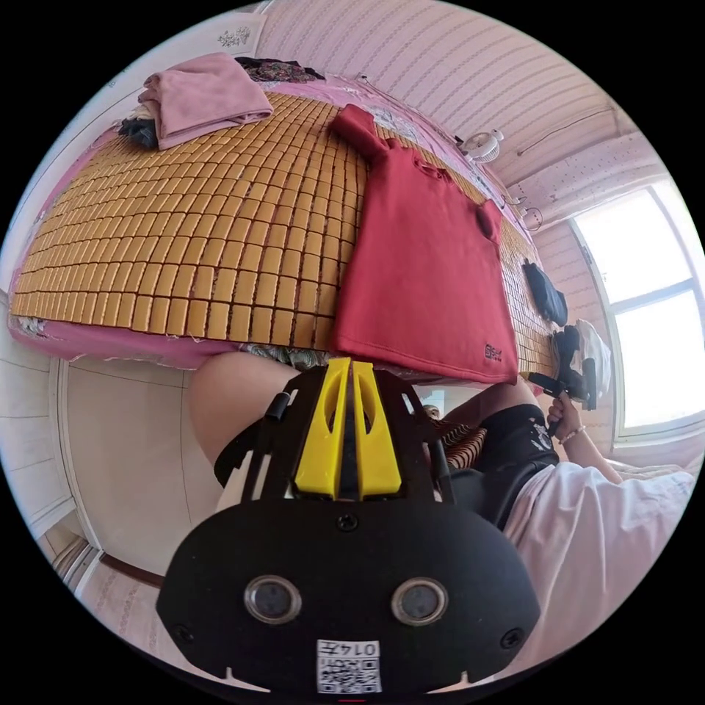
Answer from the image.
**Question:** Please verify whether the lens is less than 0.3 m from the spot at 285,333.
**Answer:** Yep.

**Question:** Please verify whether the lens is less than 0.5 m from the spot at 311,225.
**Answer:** Yep.

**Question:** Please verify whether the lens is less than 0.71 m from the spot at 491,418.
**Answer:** Yep.

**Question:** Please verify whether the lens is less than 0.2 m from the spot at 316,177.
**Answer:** Nope.

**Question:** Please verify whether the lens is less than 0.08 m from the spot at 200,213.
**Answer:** Nope.

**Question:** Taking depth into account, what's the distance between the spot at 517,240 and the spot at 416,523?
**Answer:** 125.9 cm.

